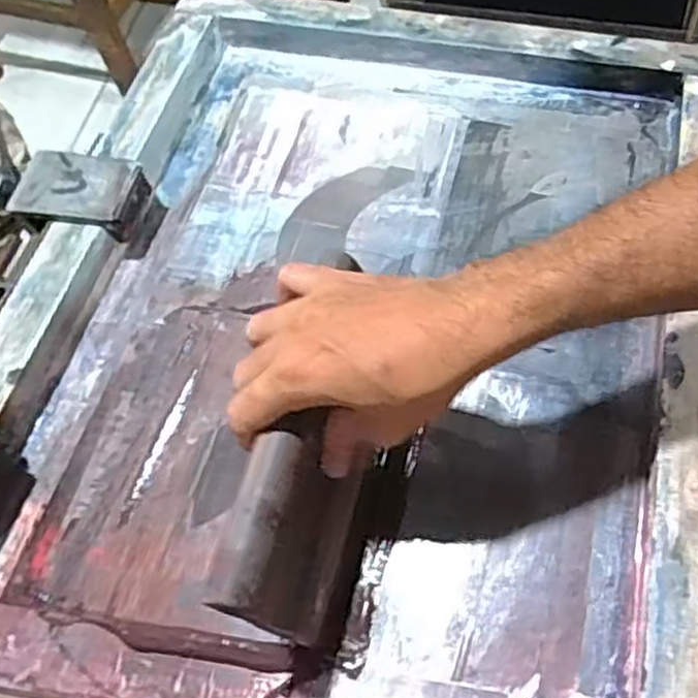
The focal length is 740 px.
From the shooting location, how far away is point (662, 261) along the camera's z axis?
322 mm

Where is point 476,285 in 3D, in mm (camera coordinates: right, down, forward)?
(62, -30, 348)

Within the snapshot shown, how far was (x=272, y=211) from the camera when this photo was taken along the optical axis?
597 mm

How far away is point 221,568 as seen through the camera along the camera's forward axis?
1.209 ft

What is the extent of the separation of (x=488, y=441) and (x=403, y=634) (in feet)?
0.403

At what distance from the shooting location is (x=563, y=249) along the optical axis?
13.25 inches

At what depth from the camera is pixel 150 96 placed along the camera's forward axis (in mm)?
620

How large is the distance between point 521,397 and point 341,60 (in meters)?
0.348

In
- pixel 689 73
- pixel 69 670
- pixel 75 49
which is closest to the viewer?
pixel 69 670

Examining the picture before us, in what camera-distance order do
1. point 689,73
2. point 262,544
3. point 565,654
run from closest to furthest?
point 262,544 < point 565,654 < point 689,73

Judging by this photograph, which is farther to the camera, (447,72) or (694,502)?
(447,72)

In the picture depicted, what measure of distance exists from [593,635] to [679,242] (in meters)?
0.232

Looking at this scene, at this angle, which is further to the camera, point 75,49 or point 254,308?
point 75,49

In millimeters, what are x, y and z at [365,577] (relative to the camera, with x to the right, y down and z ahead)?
(15, 133, 460)

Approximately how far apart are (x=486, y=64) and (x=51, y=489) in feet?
1.455

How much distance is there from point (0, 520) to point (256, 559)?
0.754 ft

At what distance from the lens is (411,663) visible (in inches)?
17.14

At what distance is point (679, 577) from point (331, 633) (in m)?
0.198

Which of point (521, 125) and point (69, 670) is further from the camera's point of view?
point (521, 125)

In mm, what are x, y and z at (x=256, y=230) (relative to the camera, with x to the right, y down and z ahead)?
(-63, -91, 592)

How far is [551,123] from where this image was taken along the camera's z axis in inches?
23.12

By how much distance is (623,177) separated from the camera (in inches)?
21.63

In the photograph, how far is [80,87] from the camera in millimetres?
1809
